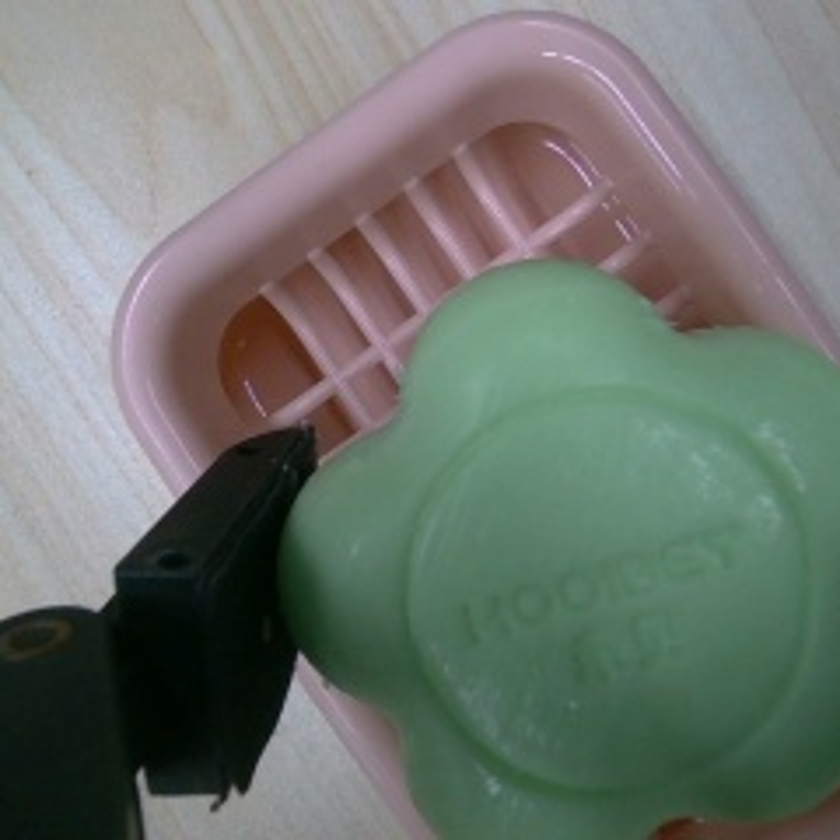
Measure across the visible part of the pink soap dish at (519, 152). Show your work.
Physical span ≈ 8.1 cm
Edge pixels: (127, 292), (722, 179)
Span in the image = √((722 − 127)² + (292 − 179)²) = 606 px
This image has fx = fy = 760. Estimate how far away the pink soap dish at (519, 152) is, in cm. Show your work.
Depth = focal length × physical span ÷ span in the image = 760 × 8.1 ÷ 606 = 10.2 cm
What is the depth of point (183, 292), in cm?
10.4
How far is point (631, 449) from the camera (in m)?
0.067
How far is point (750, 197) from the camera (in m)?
0.131
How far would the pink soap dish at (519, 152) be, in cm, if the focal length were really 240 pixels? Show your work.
Depth = focal length × physical span ÷ span in the image = 240 × 8.1 ÷ 606 = 3.2 cm
